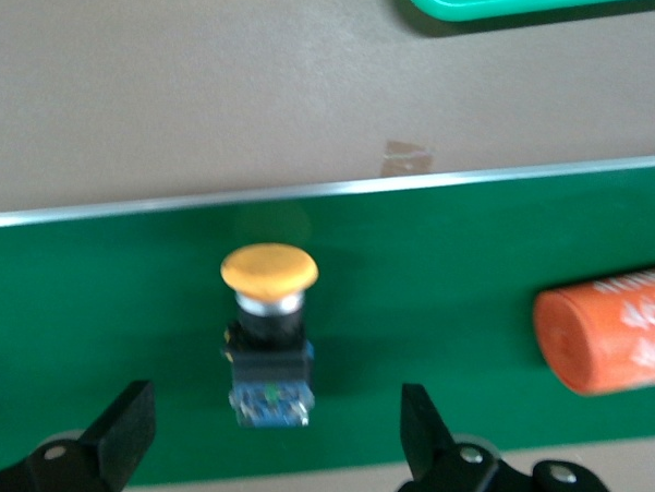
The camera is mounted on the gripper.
### If the gripper is at the image centre, which way, right or left, must it move in the image to reach the orange cylinder at 595,326?
right

### A vertical line sweeps across the photo from left to right. Which does it reach last, the orange cylinder at 595,326 or the yellow button at 268,272?
the orange cylinder

